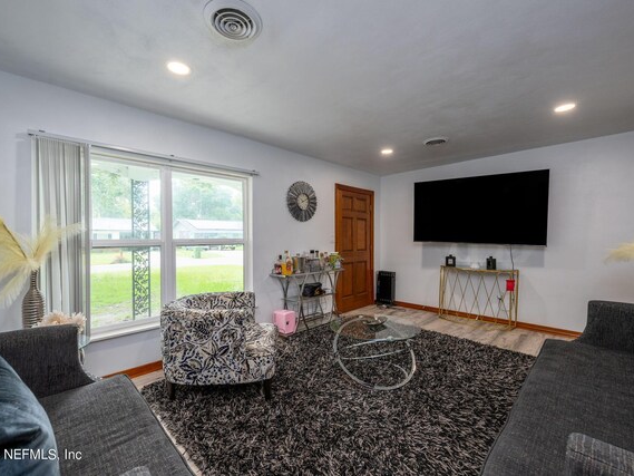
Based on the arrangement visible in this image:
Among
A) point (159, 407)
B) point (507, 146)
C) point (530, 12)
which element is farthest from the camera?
point (507, 146)

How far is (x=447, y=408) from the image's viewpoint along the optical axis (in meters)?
2.09

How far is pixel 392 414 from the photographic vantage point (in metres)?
2.03

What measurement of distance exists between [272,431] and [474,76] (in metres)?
2.81

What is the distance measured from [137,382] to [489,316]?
450 cm

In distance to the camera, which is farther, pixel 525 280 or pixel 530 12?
pixel 525 280

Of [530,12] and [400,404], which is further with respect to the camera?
[400,404]

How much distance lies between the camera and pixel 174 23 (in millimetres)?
1564

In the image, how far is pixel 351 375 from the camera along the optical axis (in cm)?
252

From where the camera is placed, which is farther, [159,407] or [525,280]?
[525,280]

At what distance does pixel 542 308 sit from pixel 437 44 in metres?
3.75

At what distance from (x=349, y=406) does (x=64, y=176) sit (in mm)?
2801

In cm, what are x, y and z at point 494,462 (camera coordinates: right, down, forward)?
(65, 82, 106)

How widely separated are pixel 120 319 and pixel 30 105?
186cm

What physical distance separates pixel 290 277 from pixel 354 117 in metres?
2.09

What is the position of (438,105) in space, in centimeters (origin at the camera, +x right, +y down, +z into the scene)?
(108, -118, 256)

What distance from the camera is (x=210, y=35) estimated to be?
1651mm

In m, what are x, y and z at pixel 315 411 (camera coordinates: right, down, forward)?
(-0.01, 1.24, 2.04)

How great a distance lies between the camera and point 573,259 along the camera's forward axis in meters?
3.62

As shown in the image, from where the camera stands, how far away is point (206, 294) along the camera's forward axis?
102 inches

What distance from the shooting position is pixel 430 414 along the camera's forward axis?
2023 millimetres

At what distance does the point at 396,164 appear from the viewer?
465cm

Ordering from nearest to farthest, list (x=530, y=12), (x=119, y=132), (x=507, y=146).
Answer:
(x=530, y=12) → (x=119, y=132) → (x=507, y=146)
